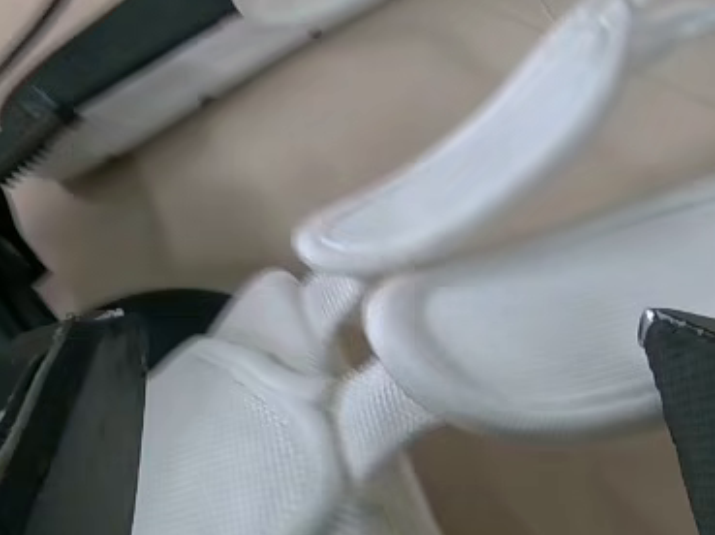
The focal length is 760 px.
A string stretched from the spot at pixel (x=669, y=408) to the spot at pixel (x=2, y=388) would measure 7.8 centimeters.
Depth comparison of the spot at pixel (x=669, y=408) and the spot at pixel (x=462, y=49): the farther is the spot at pixel (x=462, y=49).
In this image, the spot at pixel (x=568, y=388) is behind the spot at pixel (x=2, y=388) by roughly 4.4 centimeters.
